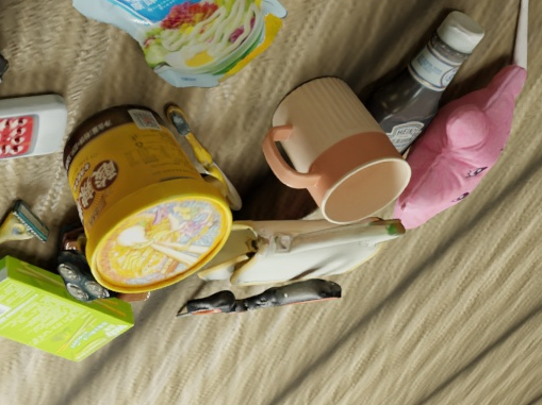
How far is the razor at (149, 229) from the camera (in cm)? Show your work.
Edge pixels: (90, 270), (226, 202)
Physical span across the line of sight ≈ 13.4 cm
Apparent span = √((226 - 90)² + (270 - 202)²) = 152 px
Focal length ≈ 980 px
Depth = focal length × physical span / apparent span = 980 × 13.4 / 152 = 86.4 cm
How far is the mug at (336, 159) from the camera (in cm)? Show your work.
Edge pixels: (284, 96), (378, 213)
Physical span across the line of sight ≈ 13.1 cm
Apparent span = √((378 - 284)² + (213 - 96)²) = 150 px
Depth = focal length × physical span / apparent span = 980 × 13.1 / 150 = 85.6 cm
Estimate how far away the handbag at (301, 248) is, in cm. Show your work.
Edge pixels: (198, 276), (404, 230)
Physical span across the line of sight ≈ 20.0 cm
Apparent span = √((404 - 198)² + (276 - 230)²) = 211 px
Depth = focal length × physical span / apparent span = 980 × 20.0 / 211 = 92.9 cm
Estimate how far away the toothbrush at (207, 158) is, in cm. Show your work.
Edge pixels: (167, 103), (240, 209)
Physical span across the line of sight ≈ 11.6 cm
Apparent span = √((240 - 167)² + (209 - 103)²) = 129 px
Depth = focal length × physical span / apparent span = 980 × 11.6 / 129 = 88.1 cm
